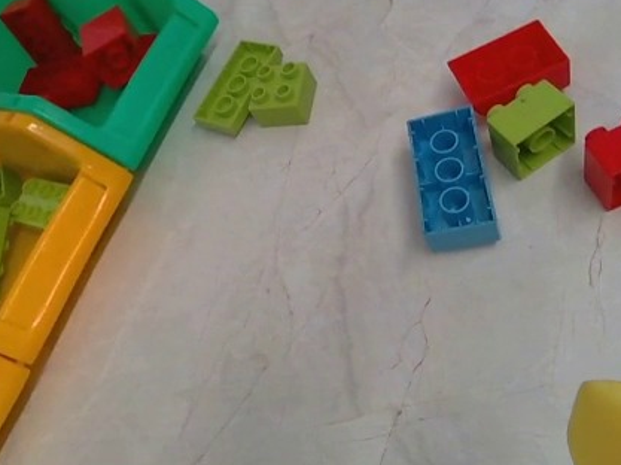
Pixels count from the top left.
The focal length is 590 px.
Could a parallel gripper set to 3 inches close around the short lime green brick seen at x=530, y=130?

Yes.

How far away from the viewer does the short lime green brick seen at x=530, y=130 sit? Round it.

~25 centimeters.

